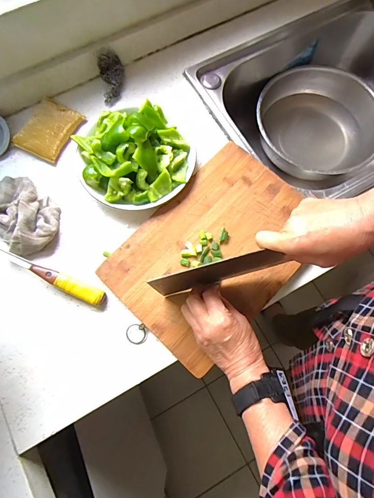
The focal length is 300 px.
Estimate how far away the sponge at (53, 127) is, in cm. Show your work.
Edge pixels: (66, 106), (31, 154)
Actual size ~ 10.8 cm
Apparent size = sqrt((66 - 31)**2 + (154 - 106)**2) = 59 px
Depth = focal length * actual size / apparent size = 300 * 10.8 / 59 = 54.9 cm
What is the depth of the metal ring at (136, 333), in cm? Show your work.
Edge pixels: (125, 334), (147, 334)
Actual size ~ 3.3 cm
Apparent size = 147 - 125 = 22 px
Depth = focal length * actual size / apparent size = 300 * 3.3 / 22 = 45.0 cm
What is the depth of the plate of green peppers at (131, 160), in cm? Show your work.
Edge pixels: (88, 192), (175, 127)
Actual size ~ 17.6 cm
Apparent size = sqrt((175 - 88)**2 + (192 - 127)**2) = 109 px
Depth = focal length * actual size / apparent size = 300 * 17.6 / 109 = 48.4 cm
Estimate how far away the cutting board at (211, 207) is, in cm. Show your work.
Edge pixels: (143, 325), (289, 184)
Actual size ~ 31.7 cm
Apparent size = sqrt((289 - 143)**2 + (325 - 184)**2) = 203 px
Depth = focal length * actual size / apparent size = 300 * 31.7 / 203 = 46.8 cm
